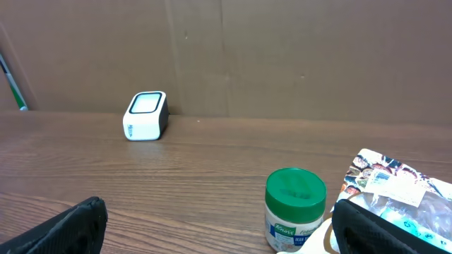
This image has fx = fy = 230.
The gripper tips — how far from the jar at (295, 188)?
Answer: 17.6 centimeters
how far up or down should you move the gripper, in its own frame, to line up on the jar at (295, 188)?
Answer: down: 9.4 centimeters
